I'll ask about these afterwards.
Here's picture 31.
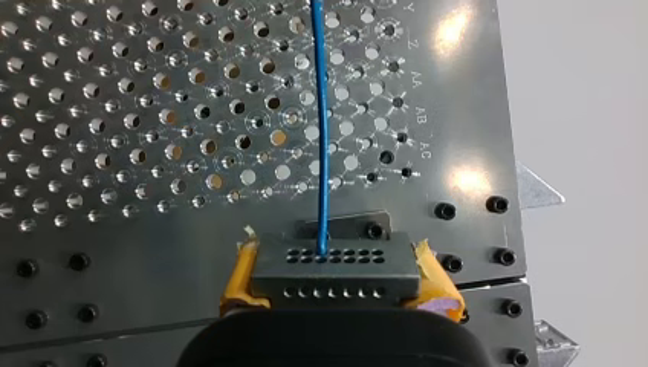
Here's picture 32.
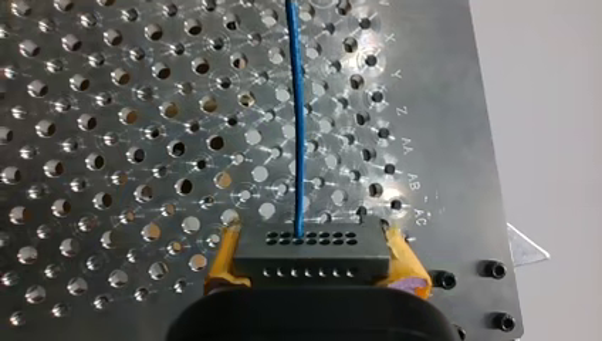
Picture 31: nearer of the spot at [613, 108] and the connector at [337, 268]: the connector at [337, 268]
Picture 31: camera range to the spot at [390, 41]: 259 mm
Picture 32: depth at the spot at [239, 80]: 224 mm
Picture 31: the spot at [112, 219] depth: 265 mm
